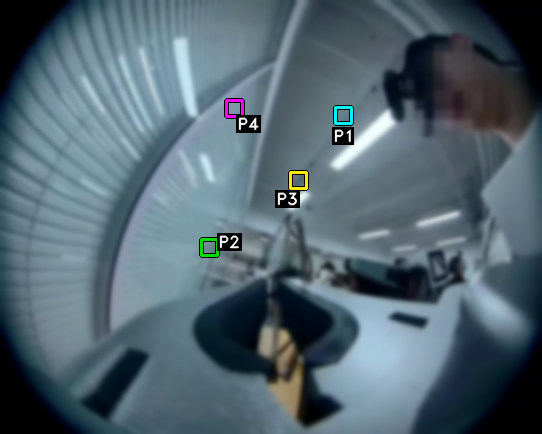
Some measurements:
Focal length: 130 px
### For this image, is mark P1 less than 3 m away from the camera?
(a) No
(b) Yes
(b) Yes

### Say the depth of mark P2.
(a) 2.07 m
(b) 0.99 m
(b) 0.99 m

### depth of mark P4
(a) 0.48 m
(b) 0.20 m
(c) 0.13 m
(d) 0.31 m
(a) 0.48 m

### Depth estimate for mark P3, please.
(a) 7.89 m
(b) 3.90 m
(b) 3.90 m

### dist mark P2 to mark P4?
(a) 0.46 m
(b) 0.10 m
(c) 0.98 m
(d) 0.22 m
(c) 0.98 m

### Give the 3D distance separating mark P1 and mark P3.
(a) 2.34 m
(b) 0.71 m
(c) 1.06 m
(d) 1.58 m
(a) 2.34 m

